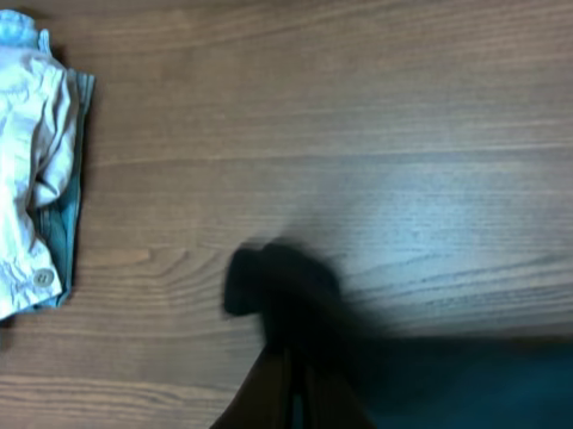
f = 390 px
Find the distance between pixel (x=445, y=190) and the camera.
34.0 cm
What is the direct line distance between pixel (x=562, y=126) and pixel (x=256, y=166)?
27.8 cm
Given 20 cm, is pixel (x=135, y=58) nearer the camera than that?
nope
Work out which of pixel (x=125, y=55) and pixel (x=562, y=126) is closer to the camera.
pixel (x=562, y=126)
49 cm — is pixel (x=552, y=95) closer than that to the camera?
yep
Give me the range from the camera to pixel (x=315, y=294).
34.5 cm
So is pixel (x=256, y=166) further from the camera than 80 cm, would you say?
nope
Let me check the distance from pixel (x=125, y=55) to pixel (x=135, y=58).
1.2 cm
